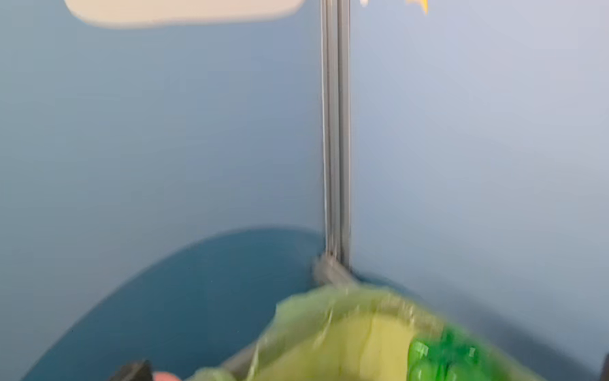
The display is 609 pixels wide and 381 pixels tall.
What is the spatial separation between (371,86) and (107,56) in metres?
0.335

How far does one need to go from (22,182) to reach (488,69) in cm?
52.5

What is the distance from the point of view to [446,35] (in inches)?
19.33

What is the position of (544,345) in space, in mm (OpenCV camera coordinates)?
(269, 159, 508)

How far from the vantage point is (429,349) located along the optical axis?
37.6 centimetres

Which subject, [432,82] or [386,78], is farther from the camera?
[386,78]

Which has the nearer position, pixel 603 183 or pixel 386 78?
pixel 603 183

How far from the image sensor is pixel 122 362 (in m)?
0.696

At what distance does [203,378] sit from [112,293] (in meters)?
0.351

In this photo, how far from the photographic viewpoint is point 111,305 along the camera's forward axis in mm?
663

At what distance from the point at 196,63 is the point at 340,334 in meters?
0.373

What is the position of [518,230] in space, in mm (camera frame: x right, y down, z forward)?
(238, 40, 491)

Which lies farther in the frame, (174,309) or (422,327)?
(174,309)

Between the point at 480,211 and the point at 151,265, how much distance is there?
1.443ft

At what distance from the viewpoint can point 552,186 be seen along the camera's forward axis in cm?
43.7

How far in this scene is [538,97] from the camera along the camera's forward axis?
41.8cm

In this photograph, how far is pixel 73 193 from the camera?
588 millimetres

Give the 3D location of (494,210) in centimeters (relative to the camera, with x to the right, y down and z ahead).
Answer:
(22.0, 2.0, 51.1)

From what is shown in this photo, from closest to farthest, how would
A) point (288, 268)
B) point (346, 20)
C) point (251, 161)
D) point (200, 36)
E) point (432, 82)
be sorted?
point (432, 82) → point (200, 36) → point (346, 20) → point (251, 161) → point (288, 268)

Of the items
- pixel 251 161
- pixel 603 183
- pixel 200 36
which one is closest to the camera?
pixel 603 183

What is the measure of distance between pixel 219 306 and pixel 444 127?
43.1 cm

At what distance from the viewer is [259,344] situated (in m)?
0.378

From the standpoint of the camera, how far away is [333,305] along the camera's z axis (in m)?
0.412
